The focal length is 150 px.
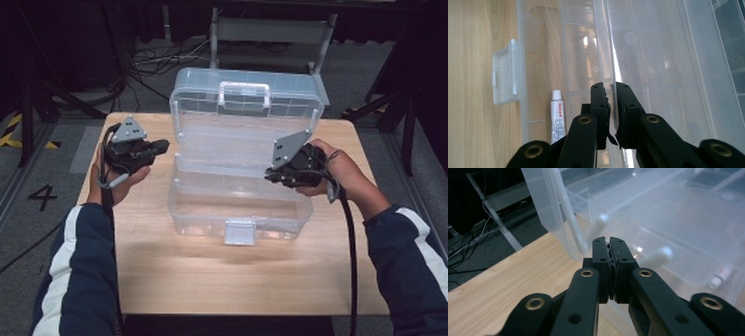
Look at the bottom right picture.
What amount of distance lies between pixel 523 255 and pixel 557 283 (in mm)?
135

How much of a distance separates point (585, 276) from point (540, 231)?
1.556 metres

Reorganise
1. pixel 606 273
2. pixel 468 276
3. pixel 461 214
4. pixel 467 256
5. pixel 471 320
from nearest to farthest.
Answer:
pixel 606 273 < pixel 471 320 < pixel 468 276 < pixel 467 256 < pixel 461 214

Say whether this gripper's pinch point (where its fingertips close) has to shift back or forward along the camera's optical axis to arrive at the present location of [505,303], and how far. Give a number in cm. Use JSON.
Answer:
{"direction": "forward", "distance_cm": 18.3}

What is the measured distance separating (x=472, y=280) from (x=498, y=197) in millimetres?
1290

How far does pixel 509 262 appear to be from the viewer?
0.368m

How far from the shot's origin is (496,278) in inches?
13.34

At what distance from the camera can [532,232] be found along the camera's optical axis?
1.519 metres

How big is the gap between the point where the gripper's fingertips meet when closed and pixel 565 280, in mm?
228

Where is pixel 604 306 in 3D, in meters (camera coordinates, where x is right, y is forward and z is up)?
(0.014, 0.272, -0.098)

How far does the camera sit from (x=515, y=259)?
373mm

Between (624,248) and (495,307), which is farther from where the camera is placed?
(495,307)

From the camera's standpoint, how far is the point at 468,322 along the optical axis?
10.86 inches

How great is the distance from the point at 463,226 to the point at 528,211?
0.660 m

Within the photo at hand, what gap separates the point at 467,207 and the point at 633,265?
203.0cm

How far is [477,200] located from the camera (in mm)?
1517

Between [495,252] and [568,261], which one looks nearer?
[568,261]

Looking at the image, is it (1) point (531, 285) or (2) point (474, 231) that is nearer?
(1) point (531, 285)

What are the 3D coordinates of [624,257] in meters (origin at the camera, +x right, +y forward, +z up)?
(0.016, 0.090, -0.003)

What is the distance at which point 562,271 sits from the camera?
338mm

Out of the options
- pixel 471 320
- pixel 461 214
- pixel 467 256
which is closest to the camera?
pixel 471 320

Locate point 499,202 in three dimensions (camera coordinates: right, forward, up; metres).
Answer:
(-0.884, 1.374, 0.452)

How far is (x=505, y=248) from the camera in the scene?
1394mm

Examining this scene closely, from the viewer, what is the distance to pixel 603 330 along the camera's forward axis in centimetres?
24.7

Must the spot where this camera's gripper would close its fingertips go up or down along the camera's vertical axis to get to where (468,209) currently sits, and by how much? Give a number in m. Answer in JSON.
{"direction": "up", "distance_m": 0.441}

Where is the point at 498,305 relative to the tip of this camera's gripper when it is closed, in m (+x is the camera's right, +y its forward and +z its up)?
(-0.201, 0.183, -0.101)

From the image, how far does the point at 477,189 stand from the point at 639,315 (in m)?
1.540
